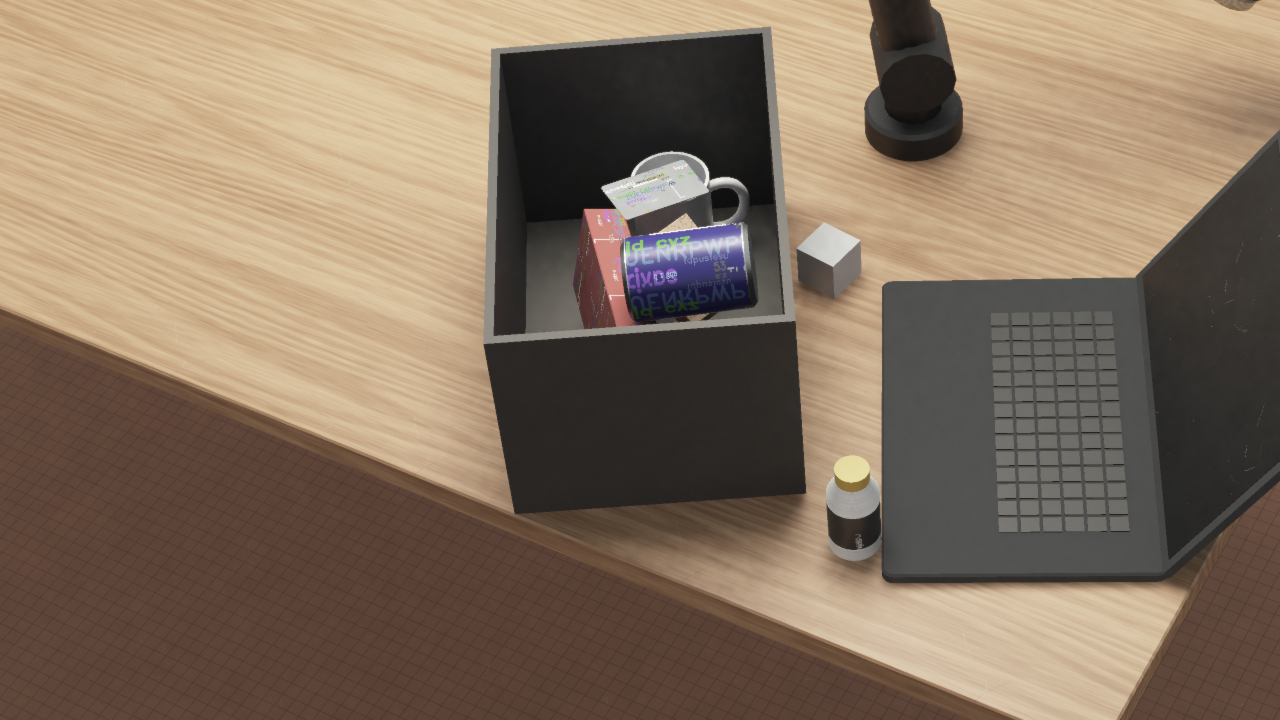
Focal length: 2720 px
Question: Looking at this photo, what's the depth of the can at 689,272 (m)? Digits only.
Answer: 2.30

Question: distance from the can at 689,272 to the bottle at 853,510 (m)? Digits only.
Answer: 0.24

Question: Which sits further from the lens, the point at 135,202 or the point at 635,463?
Answer: point at 135,202

Question: Give me the direct distance from the cube at 829,260 to the point at 806,63. Use m. Digits only.
Answer: 0.34

Question: Estimate how far from the lens the point at 685,320 is. Use m. Digits only.
Answer: 2.40

Question: What's the camera depth reading for the bottle at 853,510 (m)? Digits only.
Answer: 2.31

Question: Could you tell me how far apart the card at 654,189 and the point at 635,463 really are (m)? Digits only.
Answer: 0.28

Question: Looking at this photo, what's the depth of the card at 654,189 (m)? Digits only.
Answer: 2.51

